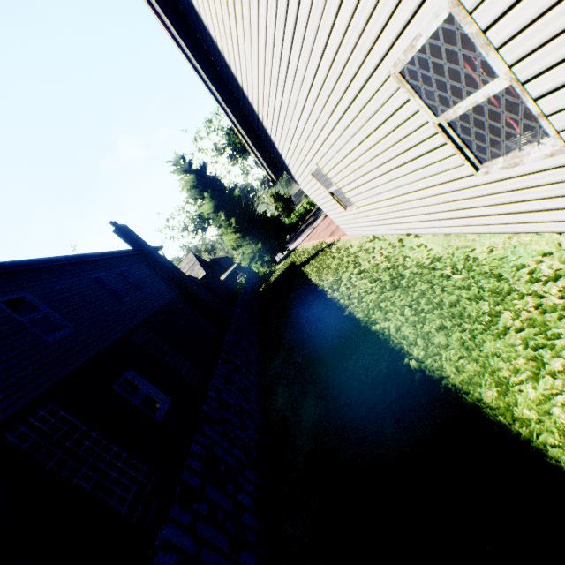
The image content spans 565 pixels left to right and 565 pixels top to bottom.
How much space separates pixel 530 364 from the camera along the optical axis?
94.2 inches

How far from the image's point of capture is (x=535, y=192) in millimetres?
2922

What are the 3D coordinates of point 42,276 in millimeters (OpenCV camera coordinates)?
(-7523, -180, 8867)

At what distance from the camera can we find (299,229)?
43.2 m

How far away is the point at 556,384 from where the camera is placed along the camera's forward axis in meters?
2.12

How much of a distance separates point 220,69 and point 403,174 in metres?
5.27

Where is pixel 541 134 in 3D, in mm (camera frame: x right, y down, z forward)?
(2580, -1472, 2812)

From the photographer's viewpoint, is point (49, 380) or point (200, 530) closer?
point (200, 530)

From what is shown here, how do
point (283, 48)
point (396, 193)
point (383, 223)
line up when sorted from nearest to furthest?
point (283, 48)
point (396, 193)
point (383, 223)

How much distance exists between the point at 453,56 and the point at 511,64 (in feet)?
2.81

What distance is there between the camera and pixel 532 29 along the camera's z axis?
191cm

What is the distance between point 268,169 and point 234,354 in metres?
6.16

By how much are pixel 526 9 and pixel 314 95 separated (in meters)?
3.18

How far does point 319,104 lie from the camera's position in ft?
15.4

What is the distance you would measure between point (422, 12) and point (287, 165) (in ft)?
22.6

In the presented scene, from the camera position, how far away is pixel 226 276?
5259cm

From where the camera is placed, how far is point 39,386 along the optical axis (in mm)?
6043

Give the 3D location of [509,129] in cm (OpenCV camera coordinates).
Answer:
(240, -161, 298)

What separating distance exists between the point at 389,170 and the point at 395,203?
0.96 m

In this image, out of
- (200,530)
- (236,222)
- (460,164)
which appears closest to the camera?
(200,530)

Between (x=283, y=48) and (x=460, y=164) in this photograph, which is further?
(x=283, y=48)

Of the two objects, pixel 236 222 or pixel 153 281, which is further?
pixel 236 222

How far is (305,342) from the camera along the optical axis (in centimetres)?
599
